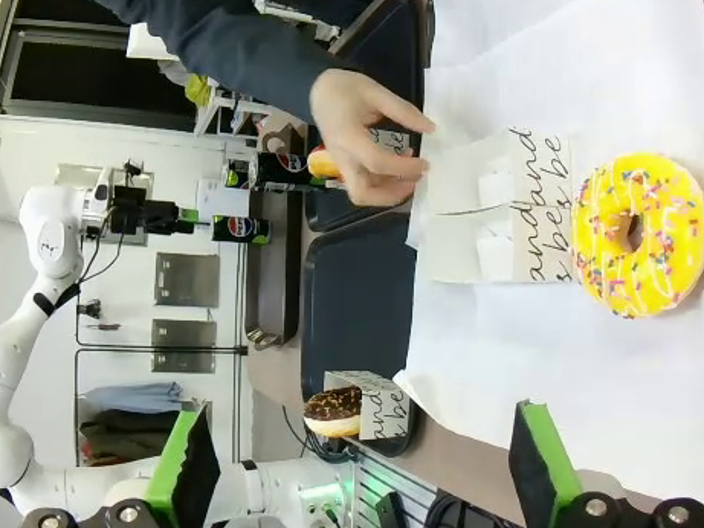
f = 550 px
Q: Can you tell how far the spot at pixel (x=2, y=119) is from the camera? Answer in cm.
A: The picture puts the spot at pixel (x=2, y=119) at a depth of 314.2 cm.
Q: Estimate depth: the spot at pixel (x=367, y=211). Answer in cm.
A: Seen from the camera, the spot at pixel (x=367, y=211) lies at a depth of 67.3 cm.
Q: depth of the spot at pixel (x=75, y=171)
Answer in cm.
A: The camera sees the spot at pixel (x=75, y=171) at a depth of 332.2 cm.
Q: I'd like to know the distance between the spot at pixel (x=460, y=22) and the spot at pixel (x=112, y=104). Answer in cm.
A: The segment joining the spot at pixel (x=460, y=22) and the spot at pixel (x=112, y=104) has a length of 356.6 cm.
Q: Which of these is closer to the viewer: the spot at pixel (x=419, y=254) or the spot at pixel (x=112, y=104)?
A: From the camera's viewpoint, the closer of the spot at pixel (x=419, y=254) and the spot at pixel (x=112, y=104) is the spot at pixel (x=419, y=254).
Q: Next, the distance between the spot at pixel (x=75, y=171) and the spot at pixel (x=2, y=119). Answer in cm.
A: The distance from the spot at pixel (x=75, y=171) to the spot at pixel (x=2, y=119) is 67.5 cm.
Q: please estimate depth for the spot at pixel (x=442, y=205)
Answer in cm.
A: The spot at pixel (x=442, y=205) is at a depth of 43.8 cm.
